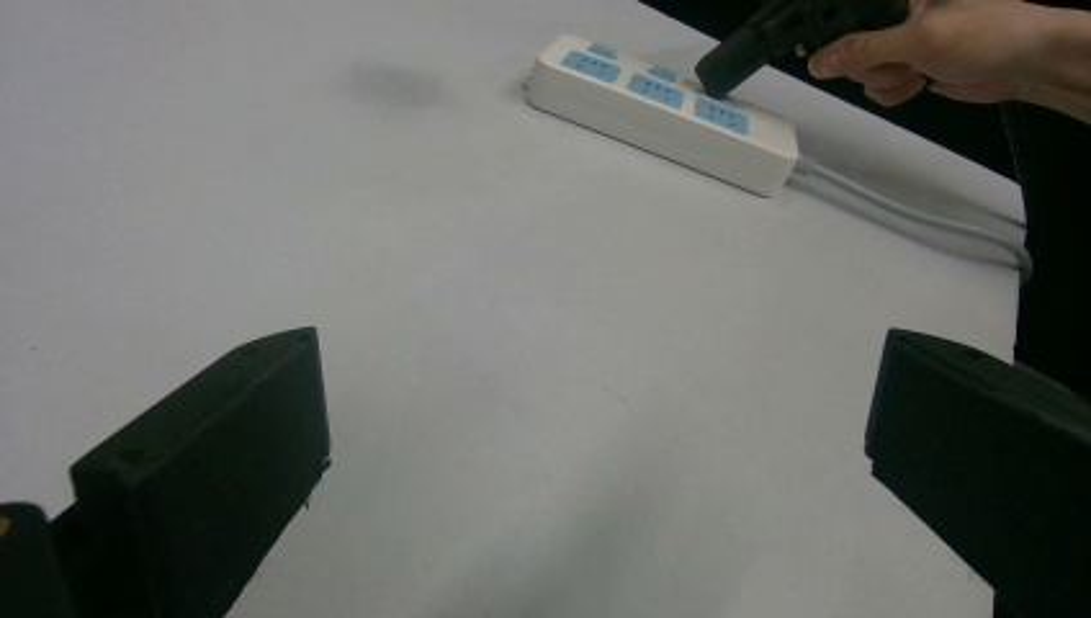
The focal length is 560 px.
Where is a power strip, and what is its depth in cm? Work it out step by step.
Pixel: (618, 96)
Endpoints: (535, 61), (794, 162)
Size in the image = √((794 - 535)² + (162 - 61)²) = 278 px
Real size ≈ 16.2 cm
Depth = focal length × real size / size in the image = 560 × 16.2 / 278 = 32.6 cm
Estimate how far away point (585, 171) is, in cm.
30.4
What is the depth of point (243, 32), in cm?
31.6
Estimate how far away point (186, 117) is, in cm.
24.8
